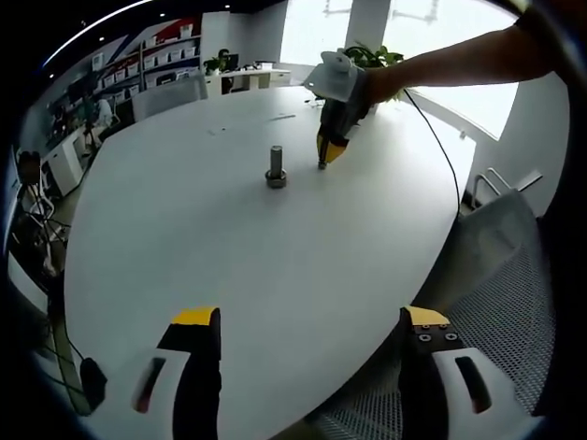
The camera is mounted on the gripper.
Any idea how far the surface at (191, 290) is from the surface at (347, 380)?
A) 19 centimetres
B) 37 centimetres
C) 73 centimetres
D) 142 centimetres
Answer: A) 19 centimetres
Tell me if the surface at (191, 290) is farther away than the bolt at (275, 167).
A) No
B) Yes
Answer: A) No
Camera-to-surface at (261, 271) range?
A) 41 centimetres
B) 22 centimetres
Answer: B) 22 centimetres
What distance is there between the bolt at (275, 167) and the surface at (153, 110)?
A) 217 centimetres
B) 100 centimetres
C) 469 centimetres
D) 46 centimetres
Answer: B) 100 centimetres
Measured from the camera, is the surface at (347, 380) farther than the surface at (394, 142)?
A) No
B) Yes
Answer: A) No
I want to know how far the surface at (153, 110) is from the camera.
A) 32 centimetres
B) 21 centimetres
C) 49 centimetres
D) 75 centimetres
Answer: D) 75 centimetres
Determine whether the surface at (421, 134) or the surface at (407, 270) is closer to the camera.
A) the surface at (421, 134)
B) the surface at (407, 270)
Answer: B) the surface at (407, 270)
